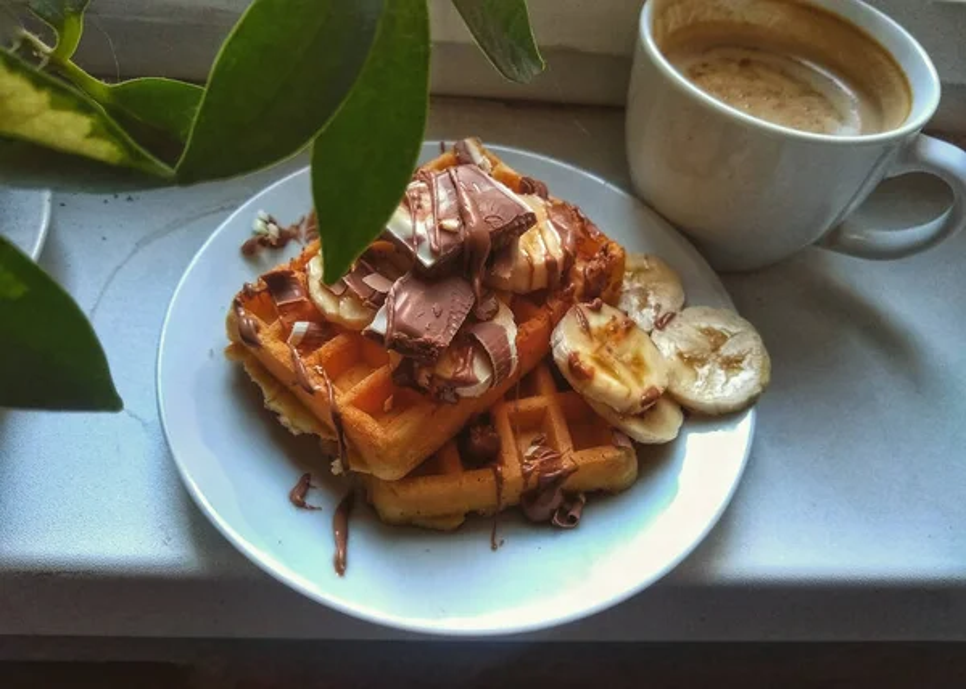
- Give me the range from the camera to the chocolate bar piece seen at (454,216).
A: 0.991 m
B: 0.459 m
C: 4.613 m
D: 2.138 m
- B
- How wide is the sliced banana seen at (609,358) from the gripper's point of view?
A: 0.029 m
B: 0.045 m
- A
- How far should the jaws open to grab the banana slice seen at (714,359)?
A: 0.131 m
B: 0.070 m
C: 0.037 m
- C
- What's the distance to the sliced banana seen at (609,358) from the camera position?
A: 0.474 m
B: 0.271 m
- A
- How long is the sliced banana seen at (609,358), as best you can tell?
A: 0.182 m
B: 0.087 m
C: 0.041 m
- C
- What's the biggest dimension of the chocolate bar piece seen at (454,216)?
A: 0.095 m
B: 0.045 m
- B
